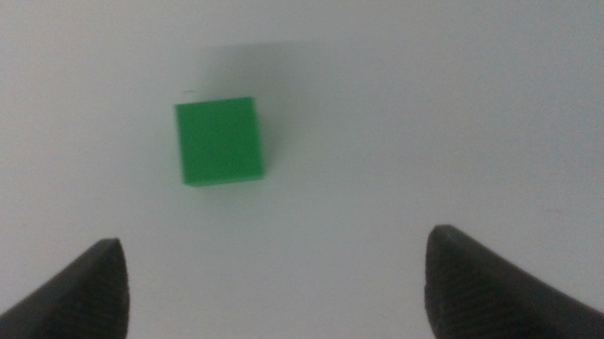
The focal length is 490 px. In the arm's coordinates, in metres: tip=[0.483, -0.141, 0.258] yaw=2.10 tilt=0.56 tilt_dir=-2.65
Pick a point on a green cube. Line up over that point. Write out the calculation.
Green cube: at (220, 141)
Going straight down, the gripper lands at: (272, 245)
Gap right in the image: about -0.029 m
Gap up in the image: about 0.062 m
Image right, in the arm's axes = (cos(yaw), sin(yaw)) = (cos(2.10), sin(2.10)) = (-0.505, 0.863)
Image up, in the arm's axes = (-sin(yaw), cos(yaw)) = (-0.863, -0.505)
Move = gap right * image right + gap up * image up = -0.029 * (-0.505, 0.863) + 0.062 * (-0.863, -0.505) = (-0.039, -0.056) m
Goal = tip + move = (0.483, -0.141) + (-0.039, -0.056) = (0.444, -0.197) m
Length of the move = sqrt((-0.039)^2 + (-0.056)^2) = 0.068 m
Lined up before the move (within 0.02 m)? 0.068 >= 0.02, so no
